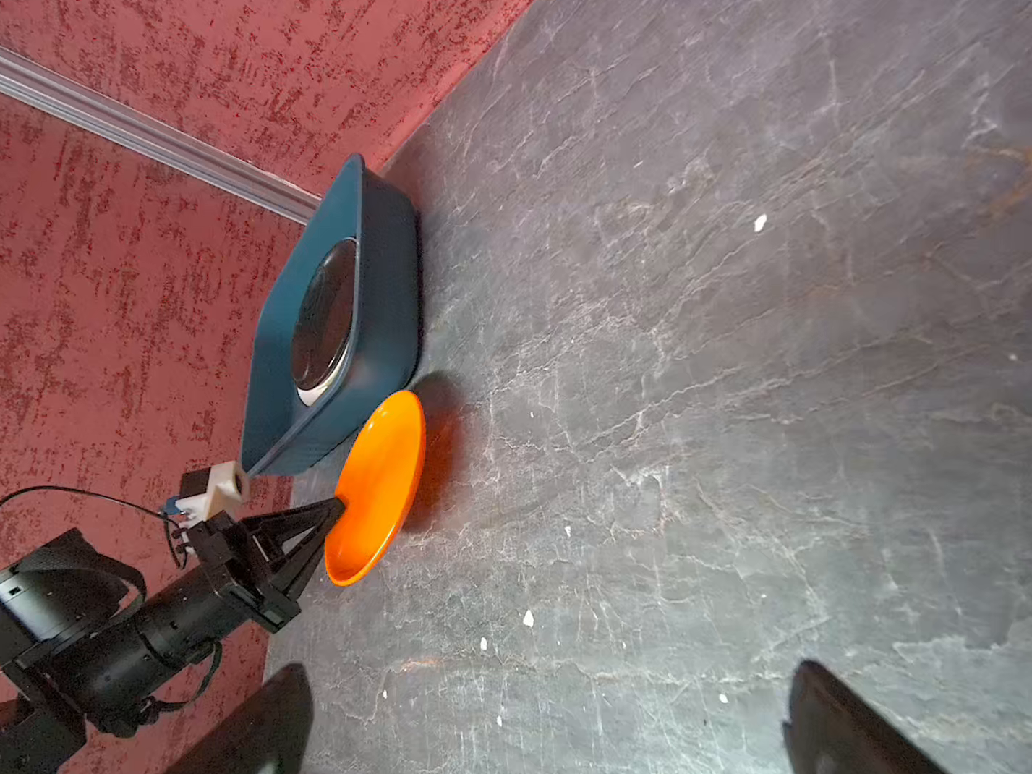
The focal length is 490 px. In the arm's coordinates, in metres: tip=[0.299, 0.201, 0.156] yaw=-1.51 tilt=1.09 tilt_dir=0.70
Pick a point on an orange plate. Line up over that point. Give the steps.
Orange plate: pixel (379, 479)
Going straight down, the gripper lands at: (819, 644)
Gap right in the image ≈ -0.327 m
Gap up in the image ≈ 0.108 m
Image right, in the arm's axes = (cos(yaw), sin(yaw)) = (cos(-1.51), sin(-1.51)) = (0.061, -0.998)
Image up, in the arm's axes = (-sin(yaw), cos(yaw)) = (0.998, 0.061)
Move = gap right * image right + gap up * image up = -0.327 * (0.061, -0.998) + 0.108 * (0.998, 0.061) = (0.088, 0.333) m
New position = tip + move = (0.299, 0.201) + (0.088, 0.333) = (0.387, 0.534) m
Length of the move = sqrt(0.088^2 + 0.333^2) = 0.344 m
Lined up to begin with (within 0.02 m)? 0.344 >= 0.02, so no
